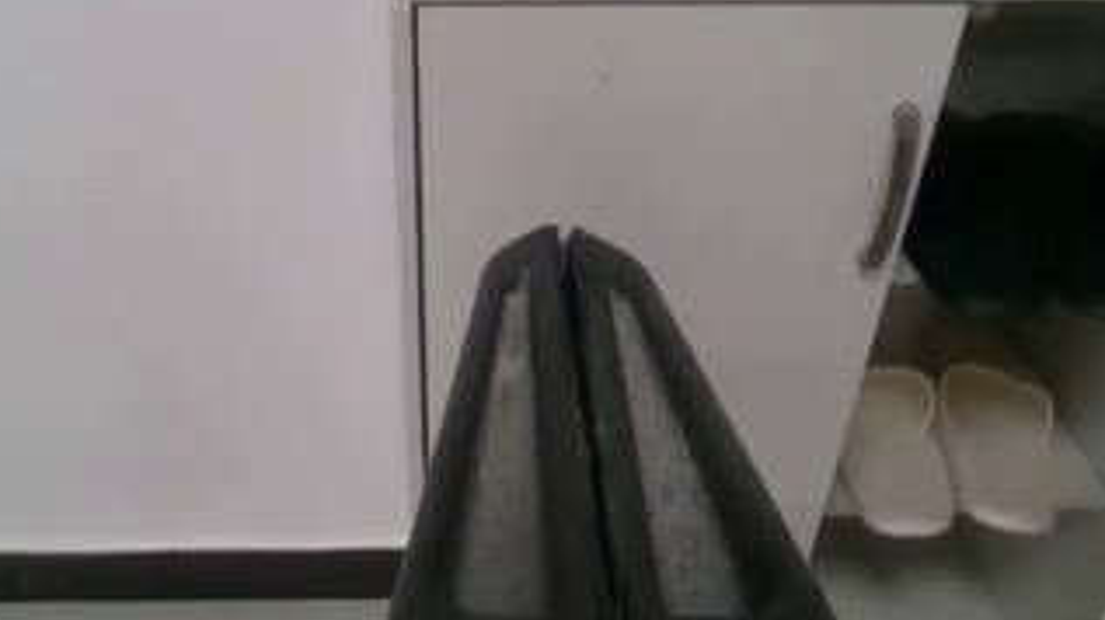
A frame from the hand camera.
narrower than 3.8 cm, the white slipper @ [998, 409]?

No.

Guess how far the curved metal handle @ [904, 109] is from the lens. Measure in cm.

50.6 cm.

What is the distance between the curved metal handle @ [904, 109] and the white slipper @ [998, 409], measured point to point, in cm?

41.3 cm.

